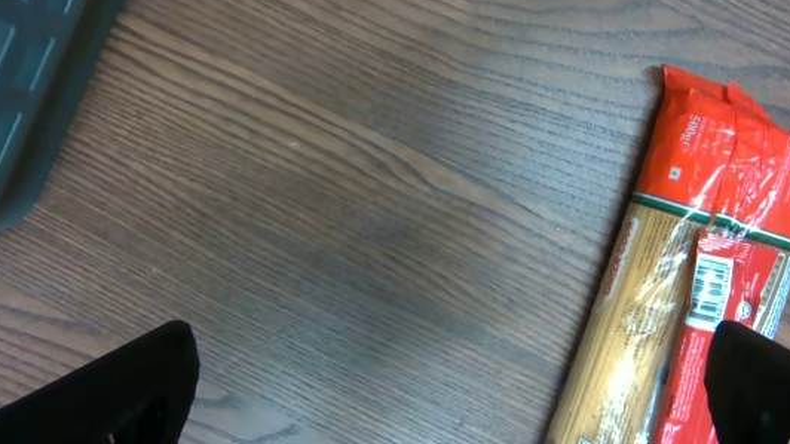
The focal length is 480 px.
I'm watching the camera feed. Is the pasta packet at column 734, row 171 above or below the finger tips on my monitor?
Above
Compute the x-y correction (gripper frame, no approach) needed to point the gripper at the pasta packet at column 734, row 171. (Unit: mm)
Right 131 mm, down 20 mm
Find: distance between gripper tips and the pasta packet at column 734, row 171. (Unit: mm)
Roughly 182 mm
